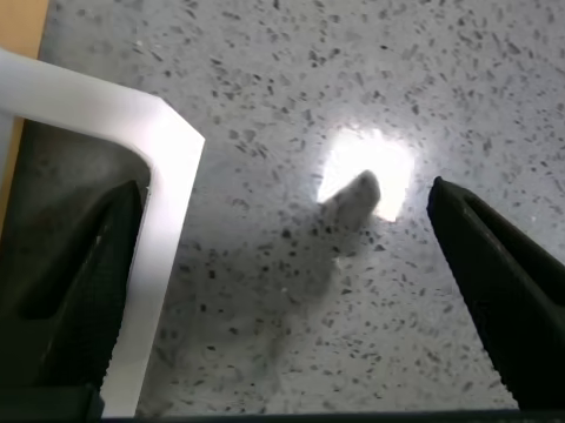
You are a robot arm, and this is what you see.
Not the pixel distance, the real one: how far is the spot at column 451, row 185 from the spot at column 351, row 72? Roughly 5.4 cm.
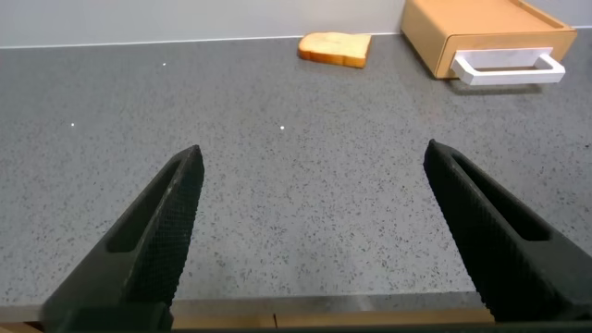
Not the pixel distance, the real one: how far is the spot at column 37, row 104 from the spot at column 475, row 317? Roughly 67.2 cm.
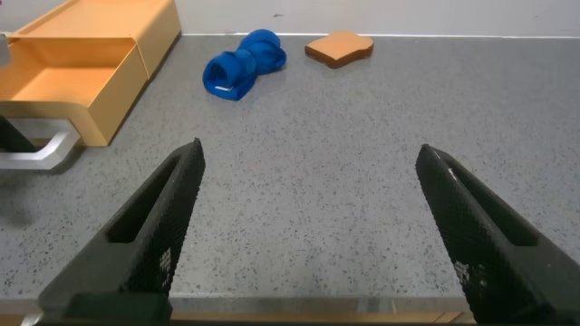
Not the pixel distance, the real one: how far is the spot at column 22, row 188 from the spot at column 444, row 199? Roughly 42.3 cm.
